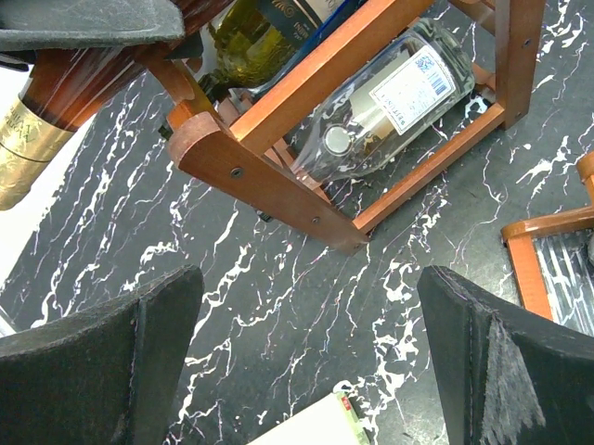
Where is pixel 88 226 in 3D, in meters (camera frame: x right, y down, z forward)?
(-0.311, 0.007, 0.631)

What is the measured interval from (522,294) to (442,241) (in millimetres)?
91

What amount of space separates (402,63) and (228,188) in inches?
9.03

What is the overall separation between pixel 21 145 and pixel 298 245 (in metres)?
0.295

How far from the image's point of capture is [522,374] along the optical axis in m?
0.071

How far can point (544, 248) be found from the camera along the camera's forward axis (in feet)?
1.138

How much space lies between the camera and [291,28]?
1.099 ft

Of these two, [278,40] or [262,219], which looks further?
[262,219]

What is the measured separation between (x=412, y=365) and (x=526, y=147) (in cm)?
24.1

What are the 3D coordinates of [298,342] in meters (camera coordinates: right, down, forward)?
(0.002, 0.130, 0.436)

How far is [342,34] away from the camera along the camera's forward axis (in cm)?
20.0

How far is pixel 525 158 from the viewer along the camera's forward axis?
374mm

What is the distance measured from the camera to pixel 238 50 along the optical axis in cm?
34.7

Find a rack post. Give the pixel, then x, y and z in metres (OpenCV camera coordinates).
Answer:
[264, 190], at (-0.019, -0.020, 0.255)

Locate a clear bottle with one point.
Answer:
(384, 106)

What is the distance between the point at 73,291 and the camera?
611mm

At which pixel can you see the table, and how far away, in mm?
[310,307], 439 mm

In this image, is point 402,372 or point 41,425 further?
point 402,372

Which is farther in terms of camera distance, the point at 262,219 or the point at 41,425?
the point at 262,219

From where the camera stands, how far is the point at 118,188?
62.1cm
